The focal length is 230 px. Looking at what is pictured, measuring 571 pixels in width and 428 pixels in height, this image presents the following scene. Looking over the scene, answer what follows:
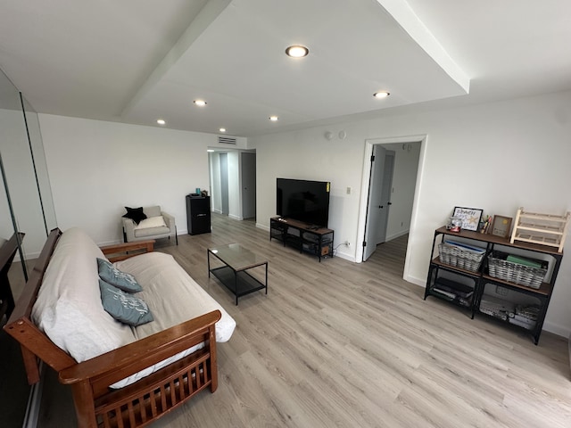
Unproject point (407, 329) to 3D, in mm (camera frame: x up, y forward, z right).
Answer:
(-1160, 2293, 1223)

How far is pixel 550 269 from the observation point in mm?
2232

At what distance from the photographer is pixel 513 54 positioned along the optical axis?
4.82 feet

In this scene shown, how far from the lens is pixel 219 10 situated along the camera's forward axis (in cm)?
104

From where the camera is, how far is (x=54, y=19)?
1.26m

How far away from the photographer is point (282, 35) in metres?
1.18

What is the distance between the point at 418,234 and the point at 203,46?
312 centimetres

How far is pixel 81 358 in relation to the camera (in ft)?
3.74

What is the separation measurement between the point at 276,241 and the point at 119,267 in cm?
288

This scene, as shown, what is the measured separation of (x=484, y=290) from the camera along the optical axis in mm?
2529

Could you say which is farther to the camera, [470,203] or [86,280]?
[470,203]

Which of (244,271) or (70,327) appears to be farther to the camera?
(244,271)

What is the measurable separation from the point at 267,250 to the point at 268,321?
1998mm

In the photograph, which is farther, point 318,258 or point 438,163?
point 318,258

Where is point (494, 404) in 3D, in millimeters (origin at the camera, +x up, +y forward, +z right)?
(-1319, 1581, 1449)

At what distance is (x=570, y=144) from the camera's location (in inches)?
81.4

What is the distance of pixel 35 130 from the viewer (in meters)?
3.33

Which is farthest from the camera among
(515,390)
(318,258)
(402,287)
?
(318,258)

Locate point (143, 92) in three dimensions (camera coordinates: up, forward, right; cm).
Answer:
(122, 229, -143)

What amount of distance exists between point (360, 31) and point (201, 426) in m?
2.40

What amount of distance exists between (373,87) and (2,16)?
7.83 feet

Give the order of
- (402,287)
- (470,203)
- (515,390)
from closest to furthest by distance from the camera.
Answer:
1. (515,390)
2. (470,203)
3. (402,287)

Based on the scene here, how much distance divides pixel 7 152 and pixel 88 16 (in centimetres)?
152
